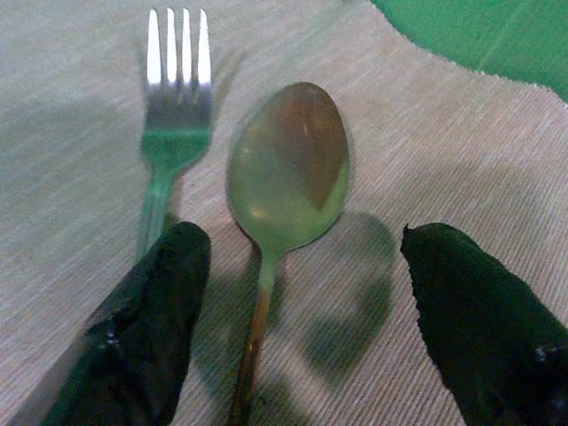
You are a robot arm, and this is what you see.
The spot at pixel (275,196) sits 111mm from the camera.
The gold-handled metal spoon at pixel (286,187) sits 113mm from the camera.
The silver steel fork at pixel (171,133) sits 127mm from the camera.
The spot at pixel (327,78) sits 156mm from the camera.
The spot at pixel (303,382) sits 93mm from the camera.
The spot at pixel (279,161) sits 116mm from the camera.
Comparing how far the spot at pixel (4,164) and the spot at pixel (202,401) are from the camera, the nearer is the spot at pixel (202,401).
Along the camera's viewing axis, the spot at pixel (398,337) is 101mm out.
